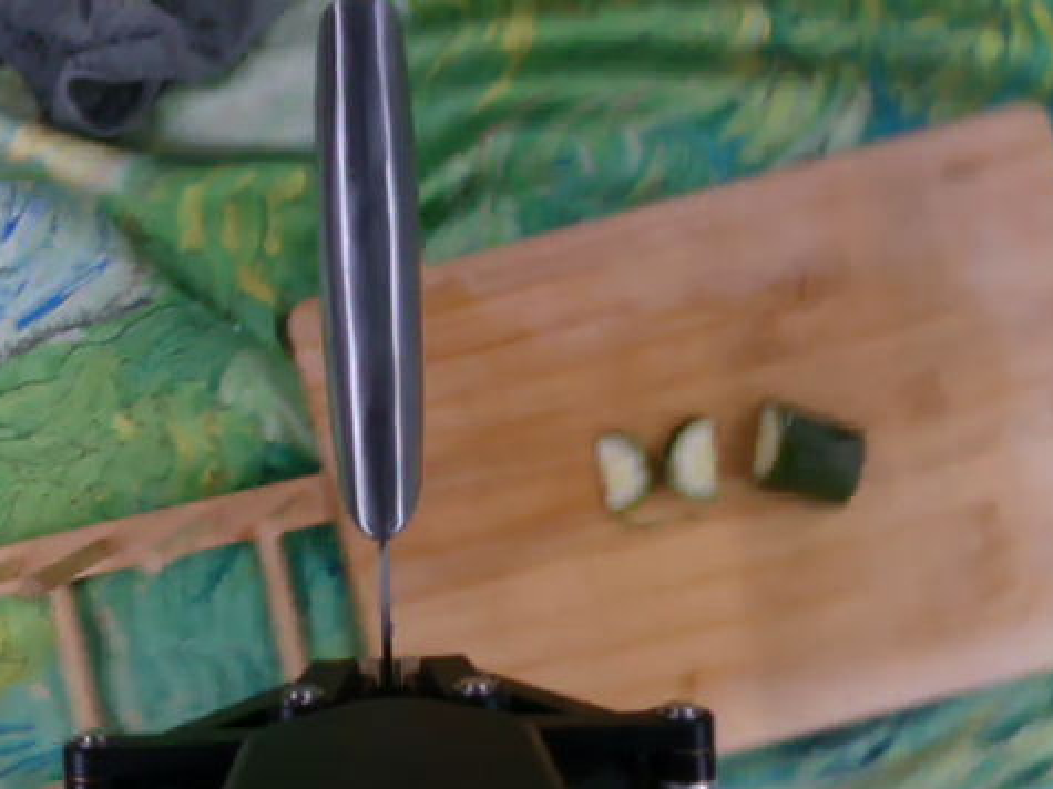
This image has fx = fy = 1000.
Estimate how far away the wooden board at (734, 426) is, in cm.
43.3
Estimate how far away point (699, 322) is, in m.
0.431
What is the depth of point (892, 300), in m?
0.430
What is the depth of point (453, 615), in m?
0.436
